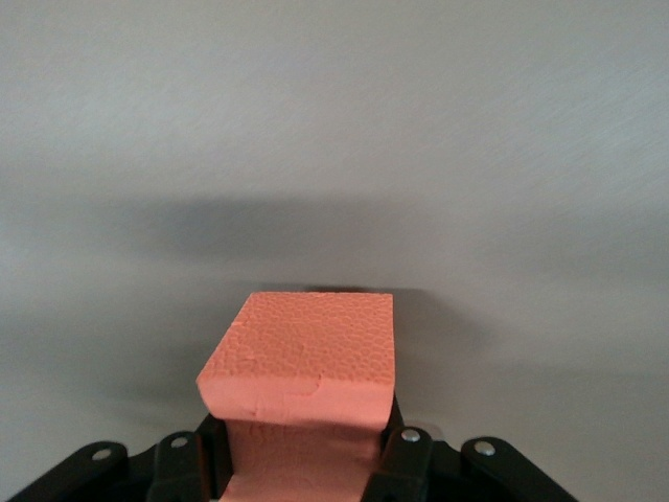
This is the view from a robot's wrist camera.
Q1. Quick one: depth of the spot at pixel (531,395) in cm? Just the number.
A1. 18.7

Q2. Measured from the camera, is the orange cube at (308,357) farther than the spot at pixel (450,119)? Write 1 for yes and 0 for no.
A2. 0

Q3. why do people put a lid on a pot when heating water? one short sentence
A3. it traps heat so the water boils faster.

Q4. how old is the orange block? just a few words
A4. can't tell from the photo

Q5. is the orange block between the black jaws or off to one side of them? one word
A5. between

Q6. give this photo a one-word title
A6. gripped

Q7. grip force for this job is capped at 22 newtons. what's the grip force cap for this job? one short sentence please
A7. the grip force is capped at 22 newtons.

